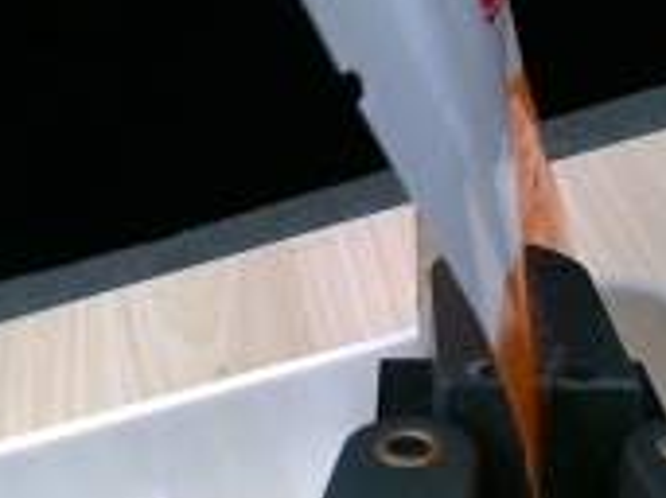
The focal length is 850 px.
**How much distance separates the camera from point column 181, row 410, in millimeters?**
220 mm

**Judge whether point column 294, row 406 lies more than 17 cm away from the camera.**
Yes

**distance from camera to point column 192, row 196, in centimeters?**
89.5 cm

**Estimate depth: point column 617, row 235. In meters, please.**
0.353 m

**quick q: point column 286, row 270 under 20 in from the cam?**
Yes

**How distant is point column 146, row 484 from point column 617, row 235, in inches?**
8.7 in

